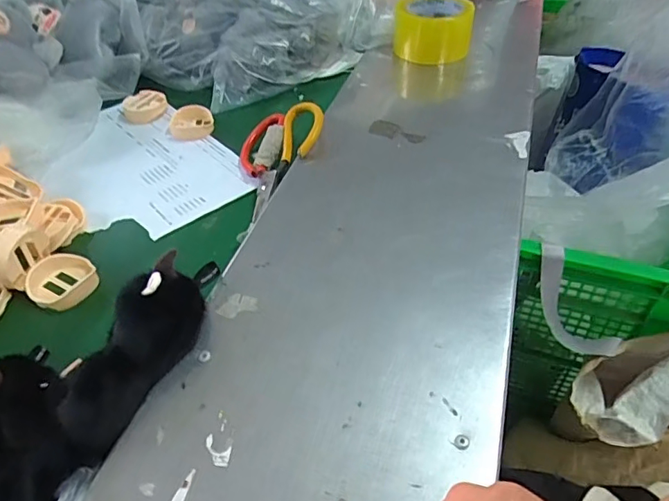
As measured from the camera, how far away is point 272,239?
1.517 feet

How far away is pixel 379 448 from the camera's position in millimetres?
326

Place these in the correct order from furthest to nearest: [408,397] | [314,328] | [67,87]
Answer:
1. [67,87]
2. [314,328]
3. [408,397]

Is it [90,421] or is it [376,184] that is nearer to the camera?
[90,421]

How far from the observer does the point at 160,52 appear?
70.7 cm

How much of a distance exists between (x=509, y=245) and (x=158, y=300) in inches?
11.71

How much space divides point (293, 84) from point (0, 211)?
399 millimetres

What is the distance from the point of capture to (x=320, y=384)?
1.171 ft

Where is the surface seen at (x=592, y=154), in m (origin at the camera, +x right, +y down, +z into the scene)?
(0.443, -0.165, 0.877)

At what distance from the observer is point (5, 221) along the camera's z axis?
0.508 metres

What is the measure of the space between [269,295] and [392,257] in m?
0.113

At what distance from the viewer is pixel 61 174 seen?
0.583 metres

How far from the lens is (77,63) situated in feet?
2.261

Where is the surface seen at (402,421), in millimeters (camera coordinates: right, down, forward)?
(45, 113, 339)

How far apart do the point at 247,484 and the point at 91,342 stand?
20.9 cm

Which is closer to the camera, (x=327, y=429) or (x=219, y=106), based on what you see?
(x=327, y=429)

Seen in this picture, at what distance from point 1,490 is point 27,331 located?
0.180m

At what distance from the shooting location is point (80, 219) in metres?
0.526

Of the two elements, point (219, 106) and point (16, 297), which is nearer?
point (16, 297)

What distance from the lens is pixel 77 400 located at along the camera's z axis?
12.91 inches

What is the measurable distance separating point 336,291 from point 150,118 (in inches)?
15.73

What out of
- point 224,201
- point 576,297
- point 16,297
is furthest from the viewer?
point 576,297

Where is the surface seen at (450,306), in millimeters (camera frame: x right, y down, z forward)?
(92, 44, 407)
